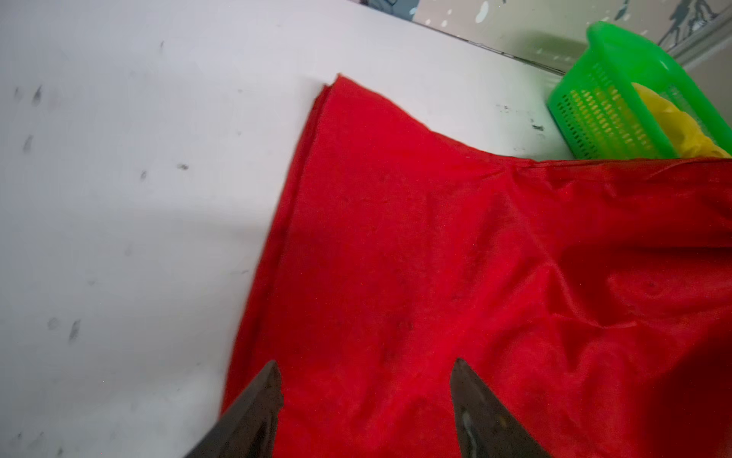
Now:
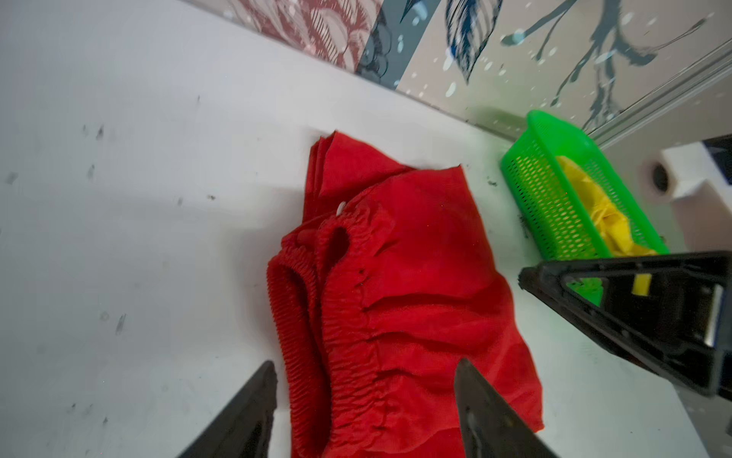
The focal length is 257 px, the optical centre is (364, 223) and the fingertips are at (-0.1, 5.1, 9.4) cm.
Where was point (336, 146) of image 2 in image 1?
[337, 95]
